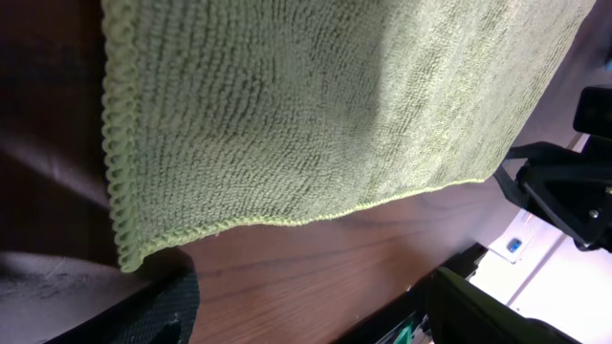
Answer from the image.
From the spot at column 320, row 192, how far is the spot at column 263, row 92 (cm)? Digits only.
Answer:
4.7
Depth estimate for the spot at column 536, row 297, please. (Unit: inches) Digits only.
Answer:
111.3
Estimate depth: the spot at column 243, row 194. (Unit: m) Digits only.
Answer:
0.088
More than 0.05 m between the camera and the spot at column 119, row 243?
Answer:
Yep.
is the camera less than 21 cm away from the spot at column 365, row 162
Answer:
Yep.
